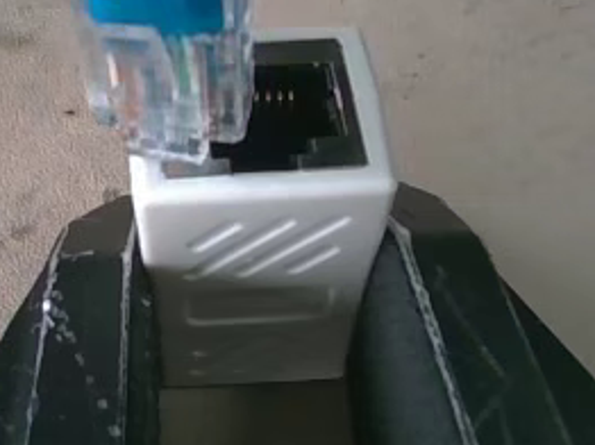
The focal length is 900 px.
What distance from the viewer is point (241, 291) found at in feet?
0.269

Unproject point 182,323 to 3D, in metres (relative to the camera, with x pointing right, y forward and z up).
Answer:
(-0.011, 0.085, -0.010)

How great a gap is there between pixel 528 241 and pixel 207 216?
0.048 metres

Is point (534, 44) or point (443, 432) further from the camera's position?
point (534, 44)

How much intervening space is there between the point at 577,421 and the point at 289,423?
36 millimetres

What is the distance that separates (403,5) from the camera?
12.9 cm

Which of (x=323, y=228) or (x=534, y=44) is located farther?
(x=534, y=44)

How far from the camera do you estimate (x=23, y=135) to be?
11.0 centimetres

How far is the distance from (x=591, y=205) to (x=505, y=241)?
1.3 cm

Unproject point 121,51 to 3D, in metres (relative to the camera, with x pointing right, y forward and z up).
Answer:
(-0.012, 0.062, 0.012)

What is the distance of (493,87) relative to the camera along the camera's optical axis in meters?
0.122

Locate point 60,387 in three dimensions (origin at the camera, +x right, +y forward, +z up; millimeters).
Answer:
(-17, 63, -12)

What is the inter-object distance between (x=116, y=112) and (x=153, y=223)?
1.2 cm

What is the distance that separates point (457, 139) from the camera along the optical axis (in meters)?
0.116

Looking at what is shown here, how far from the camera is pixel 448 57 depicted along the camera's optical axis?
124 millimetres

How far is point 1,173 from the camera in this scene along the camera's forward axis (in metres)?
0.107

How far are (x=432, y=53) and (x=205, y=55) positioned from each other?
67 mm

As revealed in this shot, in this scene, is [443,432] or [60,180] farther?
[60,180]

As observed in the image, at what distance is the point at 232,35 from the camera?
6.2 cm

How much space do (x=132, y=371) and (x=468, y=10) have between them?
0.275 feet

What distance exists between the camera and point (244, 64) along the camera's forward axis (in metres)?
0.064
